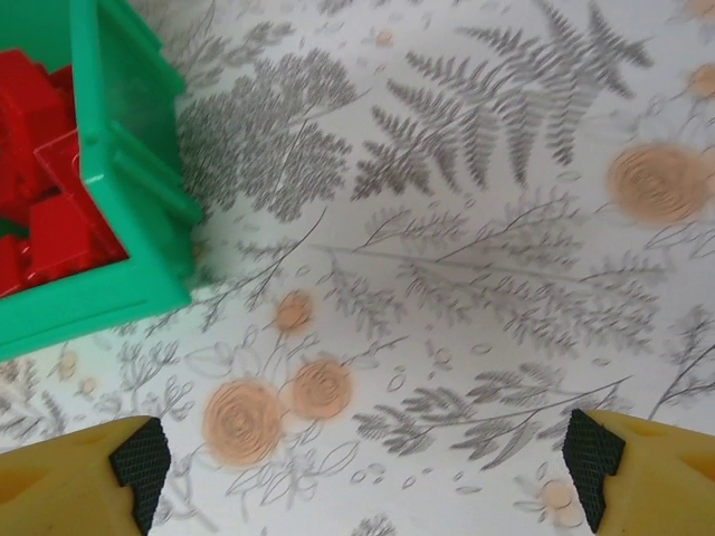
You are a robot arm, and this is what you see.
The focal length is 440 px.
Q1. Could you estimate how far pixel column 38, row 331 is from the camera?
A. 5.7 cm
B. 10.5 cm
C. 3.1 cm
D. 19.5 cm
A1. D.

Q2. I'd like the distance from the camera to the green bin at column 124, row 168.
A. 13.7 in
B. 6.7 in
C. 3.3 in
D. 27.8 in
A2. B.

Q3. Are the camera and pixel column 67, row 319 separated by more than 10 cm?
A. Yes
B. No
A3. A.

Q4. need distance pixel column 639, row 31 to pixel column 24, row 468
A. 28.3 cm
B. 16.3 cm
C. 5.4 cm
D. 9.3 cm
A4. A.

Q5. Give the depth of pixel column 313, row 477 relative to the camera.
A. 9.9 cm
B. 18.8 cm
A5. B.

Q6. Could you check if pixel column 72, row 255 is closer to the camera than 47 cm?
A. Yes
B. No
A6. A.

